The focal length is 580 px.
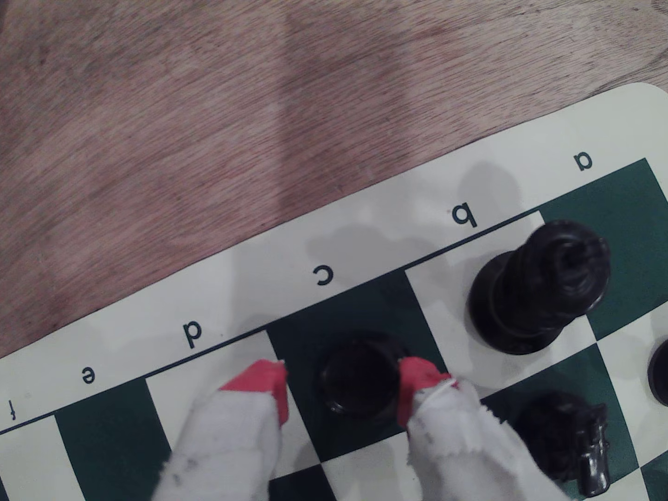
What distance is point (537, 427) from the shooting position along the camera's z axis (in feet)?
0.379

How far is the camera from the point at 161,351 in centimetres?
14.6

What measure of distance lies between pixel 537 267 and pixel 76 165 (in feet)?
0.466

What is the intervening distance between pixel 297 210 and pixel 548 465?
0.089m

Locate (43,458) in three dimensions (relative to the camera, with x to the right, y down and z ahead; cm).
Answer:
(-9.1, 6.4, 14.5)

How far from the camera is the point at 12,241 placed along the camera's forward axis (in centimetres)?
16.3

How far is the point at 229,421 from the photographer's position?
9.5 centimetres

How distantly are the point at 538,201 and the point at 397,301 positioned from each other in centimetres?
4.4

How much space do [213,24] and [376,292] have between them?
0.327ft

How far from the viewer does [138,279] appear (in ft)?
0.498

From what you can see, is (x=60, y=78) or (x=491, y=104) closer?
(x=491, y=104)

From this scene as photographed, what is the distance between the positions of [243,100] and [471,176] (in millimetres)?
67

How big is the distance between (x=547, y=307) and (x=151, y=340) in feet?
0.342

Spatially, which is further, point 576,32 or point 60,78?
point 60,78

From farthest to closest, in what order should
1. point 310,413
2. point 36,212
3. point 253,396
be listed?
point 36,212, point 310,413, point 253,396

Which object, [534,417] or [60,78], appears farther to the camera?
[60,78]

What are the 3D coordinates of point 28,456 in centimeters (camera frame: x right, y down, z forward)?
(-9.8, 6.5, 14.6)

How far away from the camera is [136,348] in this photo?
14.7 centimetres

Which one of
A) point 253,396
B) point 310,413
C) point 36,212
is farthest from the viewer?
point 36,212

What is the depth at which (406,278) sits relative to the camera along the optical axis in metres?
0.139

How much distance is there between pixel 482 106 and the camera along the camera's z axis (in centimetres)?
14.6

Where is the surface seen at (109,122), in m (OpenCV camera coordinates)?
(-0.071, -0.041, 0.165)

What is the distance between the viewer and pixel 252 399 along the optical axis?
0.100 m
